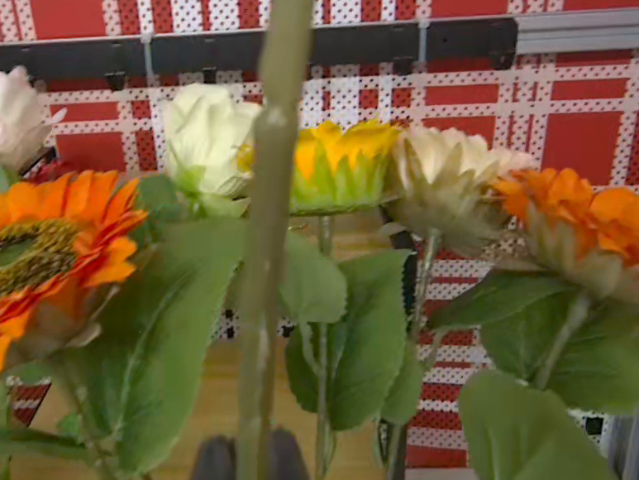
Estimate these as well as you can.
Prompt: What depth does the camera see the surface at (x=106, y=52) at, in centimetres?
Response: approximately 44.7 centimetres

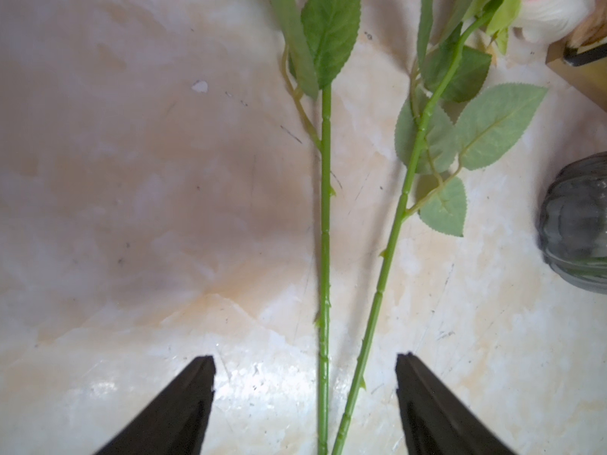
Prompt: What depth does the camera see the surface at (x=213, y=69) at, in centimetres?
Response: approximately 12.3 centimetres

